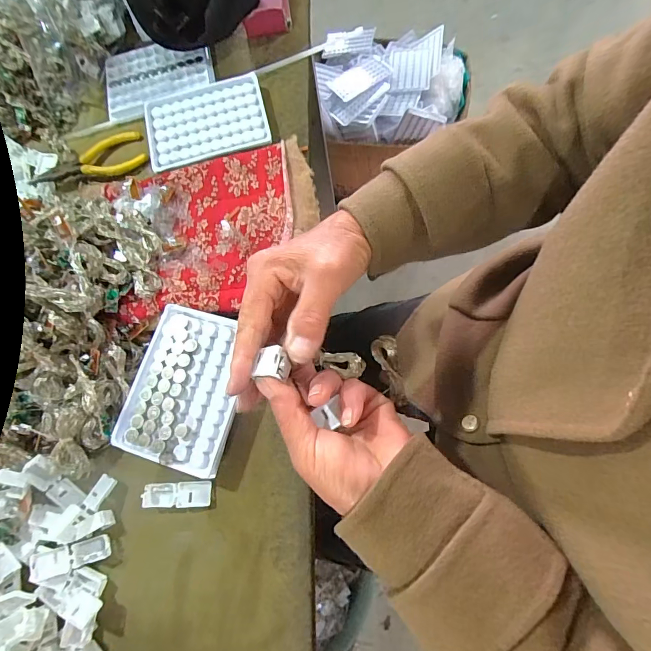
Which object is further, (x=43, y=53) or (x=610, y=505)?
(x=43, y=53)

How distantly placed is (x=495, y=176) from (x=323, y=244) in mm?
133

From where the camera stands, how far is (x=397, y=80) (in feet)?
2.814

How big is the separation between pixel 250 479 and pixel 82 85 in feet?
1.591

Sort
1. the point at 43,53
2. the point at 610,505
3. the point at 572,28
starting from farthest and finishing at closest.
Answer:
the point at 572,28
the point at 43,53
the point at 610,505

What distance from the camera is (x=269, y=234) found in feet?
1.211

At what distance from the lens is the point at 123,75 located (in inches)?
17.77

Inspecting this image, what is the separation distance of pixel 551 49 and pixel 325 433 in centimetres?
154.1

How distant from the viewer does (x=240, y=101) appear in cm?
42.1

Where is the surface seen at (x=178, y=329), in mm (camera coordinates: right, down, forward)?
(-130, 3, 343)

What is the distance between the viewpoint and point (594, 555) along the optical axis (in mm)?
197

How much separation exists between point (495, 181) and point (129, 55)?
0.451 meters

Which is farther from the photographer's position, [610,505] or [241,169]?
[241,169]

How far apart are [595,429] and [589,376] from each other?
0.093 ft

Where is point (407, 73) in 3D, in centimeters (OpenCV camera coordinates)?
(18.1, -55.4, 85.3)

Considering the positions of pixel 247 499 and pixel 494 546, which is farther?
pixel 247 499

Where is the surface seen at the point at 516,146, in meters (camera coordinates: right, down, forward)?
(0.134, -0.125, 0.272)

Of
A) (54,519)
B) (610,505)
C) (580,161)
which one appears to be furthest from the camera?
(54,519)

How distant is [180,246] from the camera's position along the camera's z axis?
0.376 meters

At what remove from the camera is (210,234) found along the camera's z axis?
37.9 cm

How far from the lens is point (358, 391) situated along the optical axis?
258 mm

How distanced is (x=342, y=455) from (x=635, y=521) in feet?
0.475

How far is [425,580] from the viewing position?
0.687ft
